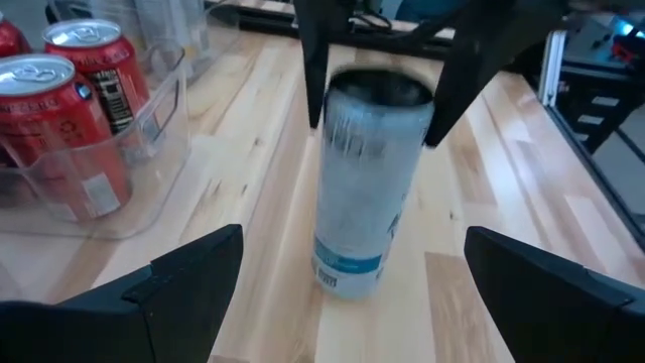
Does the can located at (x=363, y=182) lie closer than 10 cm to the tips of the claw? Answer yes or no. yes
